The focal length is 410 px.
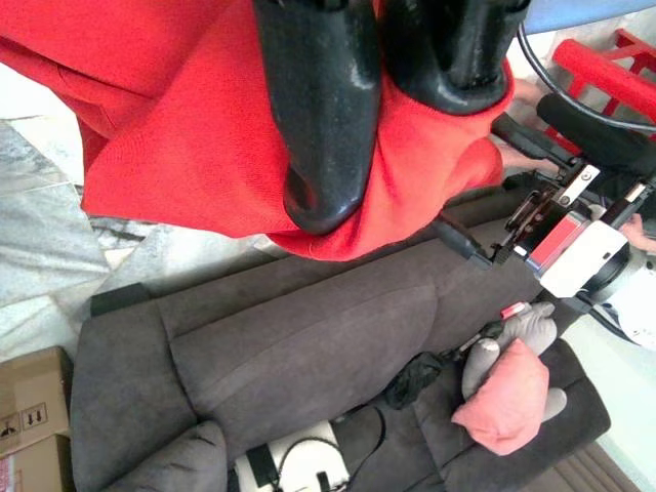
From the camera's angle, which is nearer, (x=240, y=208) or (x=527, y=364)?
(x=240, y=208)

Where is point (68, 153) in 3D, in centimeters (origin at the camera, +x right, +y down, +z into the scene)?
(-49.8, -17.6, 75.2)

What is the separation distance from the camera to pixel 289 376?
925mm

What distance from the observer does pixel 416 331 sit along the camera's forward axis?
1113mm

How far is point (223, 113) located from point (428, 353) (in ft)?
4.255

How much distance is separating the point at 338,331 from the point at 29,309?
72.8 centimetres

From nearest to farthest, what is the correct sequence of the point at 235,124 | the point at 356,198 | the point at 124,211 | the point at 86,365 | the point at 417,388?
the point at 356,198
the point at 235,124
the point at 124,211
the point at 86,365
the point at 417,388

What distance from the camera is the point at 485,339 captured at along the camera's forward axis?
1.393m

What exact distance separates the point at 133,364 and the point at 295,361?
1.161 feet

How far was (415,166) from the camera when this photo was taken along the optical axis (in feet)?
0.218

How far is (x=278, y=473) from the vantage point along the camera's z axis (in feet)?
3.418

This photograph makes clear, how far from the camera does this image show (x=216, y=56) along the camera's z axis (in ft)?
0.289

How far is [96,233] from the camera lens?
0.890 metres

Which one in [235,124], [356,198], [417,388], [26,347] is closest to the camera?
[356,198]

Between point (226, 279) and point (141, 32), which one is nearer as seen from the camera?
point (141, 32)

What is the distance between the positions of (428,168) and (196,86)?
6.0 cm

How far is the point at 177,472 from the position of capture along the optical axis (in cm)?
74.8

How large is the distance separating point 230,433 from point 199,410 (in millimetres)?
110

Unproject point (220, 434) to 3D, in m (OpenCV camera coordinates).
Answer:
(-0.230, 0.391, 0.834)

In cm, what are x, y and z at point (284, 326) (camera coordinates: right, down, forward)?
(-11.1, 19.0, 95.3)

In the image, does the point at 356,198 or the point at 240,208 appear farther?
the point at 240,208

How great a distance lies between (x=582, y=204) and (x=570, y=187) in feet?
0.056

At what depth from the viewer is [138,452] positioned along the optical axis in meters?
0.777
